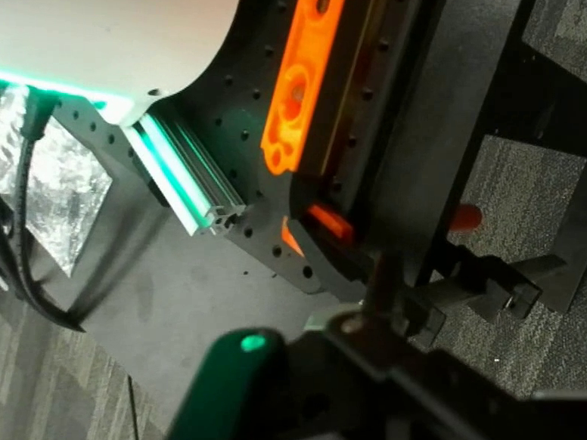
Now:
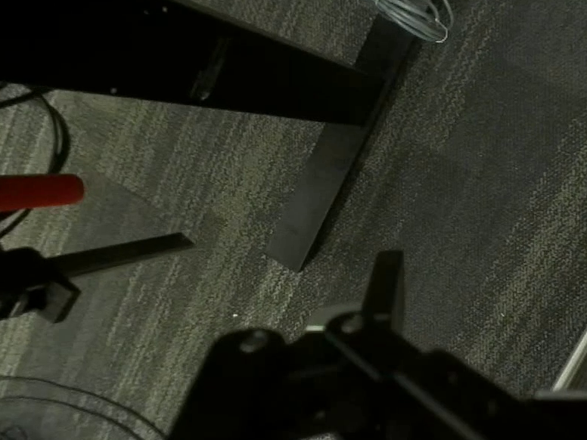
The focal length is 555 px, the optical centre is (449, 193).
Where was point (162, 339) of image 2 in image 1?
hidden
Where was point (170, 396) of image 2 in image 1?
hidden
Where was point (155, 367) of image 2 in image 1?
hidden
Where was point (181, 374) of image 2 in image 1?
hidden
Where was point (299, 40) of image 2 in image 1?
hidden
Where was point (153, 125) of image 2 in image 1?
hidden
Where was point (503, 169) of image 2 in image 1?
out of view
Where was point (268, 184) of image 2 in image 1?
[522, 231]
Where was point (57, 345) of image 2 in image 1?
hidden
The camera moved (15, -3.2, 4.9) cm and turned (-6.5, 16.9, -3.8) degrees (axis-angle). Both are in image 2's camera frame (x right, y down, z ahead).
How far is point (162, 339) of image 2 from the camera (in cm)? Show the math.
Match in image 1: hidden, so can't triangulate
Depth ≈ 105.9 cm
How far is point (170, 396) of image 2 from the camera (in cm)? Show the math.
Match in image 1: hidden, so can't triangulate
Depth ≈ 106.5 cm
